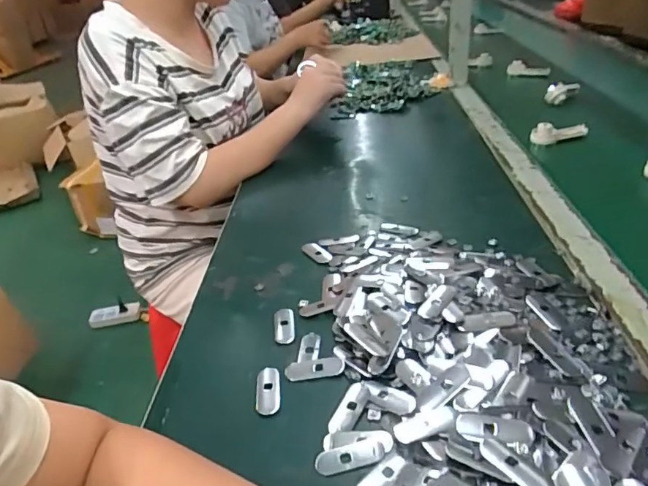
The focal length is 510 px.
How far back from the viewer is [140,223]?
950 mm

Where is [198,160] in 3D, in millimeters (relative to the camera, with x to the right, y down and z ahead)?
(-193, -127, 790)

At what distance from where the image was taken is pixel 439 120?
37.84 inches

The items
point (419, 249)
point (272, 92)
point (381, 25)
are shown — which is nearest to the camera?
point (419, 249)

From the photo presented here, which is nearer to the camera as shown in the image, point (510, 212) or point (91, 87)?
point (510, 212)

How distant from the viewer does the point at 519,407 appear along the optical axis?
1.229 ft

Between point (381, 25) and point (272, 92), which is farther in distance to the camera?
point (381, 25)

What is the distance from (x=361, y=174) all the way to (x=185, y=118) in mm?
284

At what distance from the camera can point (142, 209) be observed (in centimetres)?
93.7

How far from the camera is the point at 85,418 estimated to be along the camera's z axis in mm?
301

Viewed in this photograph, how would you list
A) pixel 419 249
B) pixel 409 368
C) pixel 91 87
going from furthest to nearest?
pixel 91 87, pixel 419 249, pixel 409 368

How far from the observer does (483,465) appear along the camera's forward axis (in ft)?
1.12

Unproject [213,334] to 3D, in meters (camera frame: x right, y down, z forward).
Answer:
(-0.111, 0.092, 0.514)

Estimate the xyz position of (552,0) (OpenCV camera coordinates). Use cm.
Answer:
(84.3, -89.6, 192.7)

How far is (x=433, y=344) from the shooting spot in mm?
435

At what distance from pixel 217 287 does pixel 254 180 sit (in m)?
0.30

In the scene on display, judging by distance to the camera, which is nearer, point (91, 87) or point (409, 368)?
point (409, 368)

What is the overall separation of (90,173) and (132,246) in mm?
1196

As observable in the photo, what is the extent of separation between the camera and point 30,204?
242.6cm

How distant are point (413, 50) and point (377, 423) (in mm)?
1332

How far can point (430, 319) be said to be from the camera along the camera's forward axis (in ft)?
1.48

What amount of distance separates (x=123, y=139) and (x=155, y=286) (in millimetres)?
307

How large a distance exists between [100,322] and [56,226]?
34.30 inches
